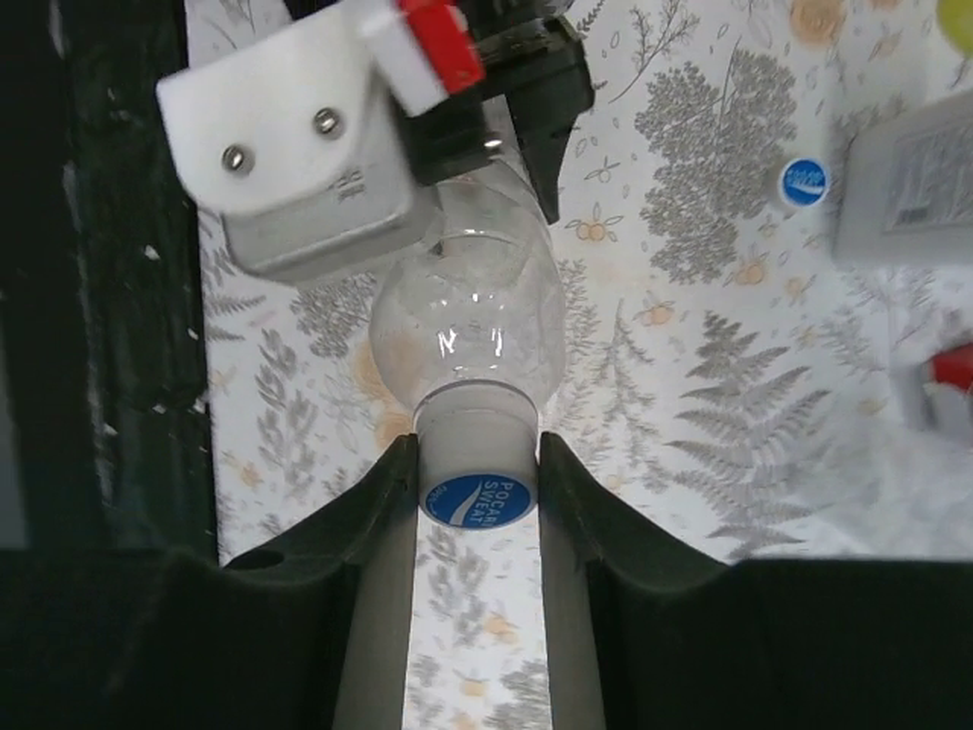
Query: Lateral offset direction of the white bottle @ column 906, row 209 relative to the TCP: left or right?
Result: Right
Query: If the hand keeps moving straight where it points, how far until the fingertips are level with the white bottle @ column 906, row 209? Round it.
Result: Around 0.16 metres
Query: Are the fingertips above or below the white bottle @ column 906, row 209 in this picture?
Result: Below
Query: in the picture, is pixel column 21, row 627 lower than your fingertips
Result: Yes
